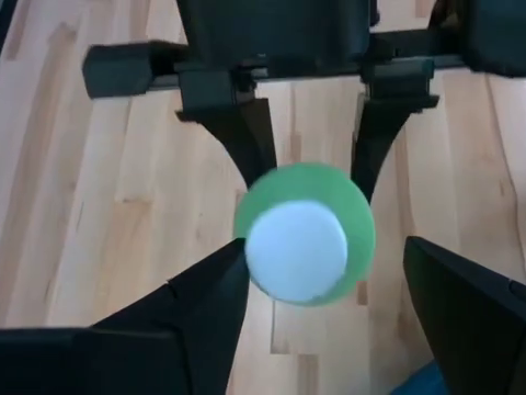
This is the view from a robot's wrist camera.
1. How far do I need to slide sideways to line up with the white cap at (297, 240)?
left: 12 mm
